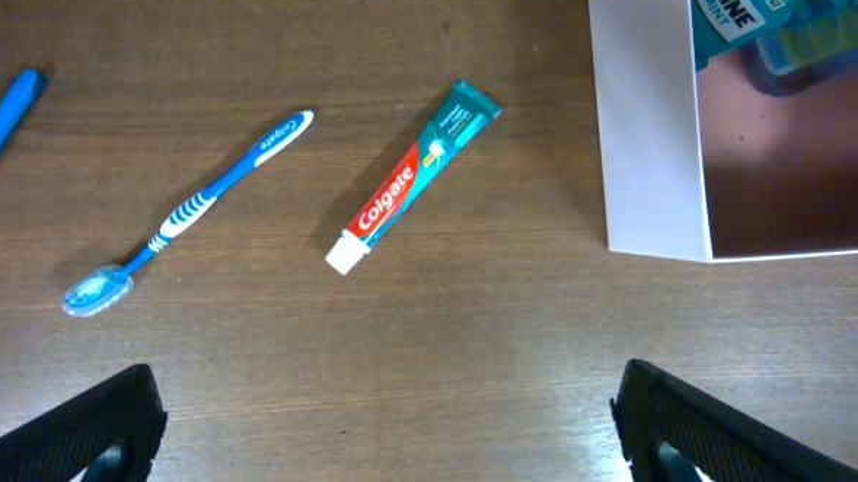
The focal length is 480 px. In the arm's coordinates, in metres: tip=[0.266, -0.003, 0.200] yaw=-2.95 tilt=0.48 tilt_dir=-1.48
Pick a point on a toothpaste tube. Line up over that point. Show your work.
Toothpaste tube: at (468, 111)
Spot straight below the gripper: (372, 281)
Error right in the image ≈ 0.059 m
Error up in the image ≈ 0.110 m
Image right, in the arm's axes = (cos(yaw), sin(yaw)) = (cos(-2.95), sin(-2.95)) = (-0.982, -0.190)
Image up, in the arm's axes = (-sin(yaw), cos(yaw)) = (0.190, -0.982)
Move = error right · image right + error up · image up = 0.059 · (-0.982, -0.190) + 0.110 · (0.190, -0.982) = (-0.037, -0.119) m
New position = tip + move = (0.266, -0.003) + (-0.037, -0.119) = (0.229, -0.122) m
Distance to move = √((-0.037)² + (-0.119)²) = 0.125 m
Lined up to begin with (within 0.02 m)? 0.125 ≥ 0.02, so no
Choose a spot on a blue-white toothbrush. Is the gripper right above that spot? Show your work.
Blue-white toothbrush: at (105, 286)
Spot straight below the gripper: (372, 281)
Error right in the image ≈ -0.159 m
Error up in the image ≈ -0.003 m
Image right, in the arm's axes = (cos(yaw), sin(yaw)) = (cos(-2.95), sin(-2.95)) = (-0.982, -0.190)
Image up, in the arm's axes = (-sin(yaw), cos(yaw)) = (0.190, -0.982)
Move = error right · image right + error up · image up = -0.159 · (-0.982, -0.190) + (-0.003) · (0.190, -0.982) = (0.156, 0.033) m
New position = tip + move = (0.266, -0.003) + (0.156, 0.033) = (0.422, 0.030) m
Distance to move = √(0.156² + 0.033²) = 0.159 m
Lined up (within 0.02 m)? 0.159 ≥ 0.02, so no
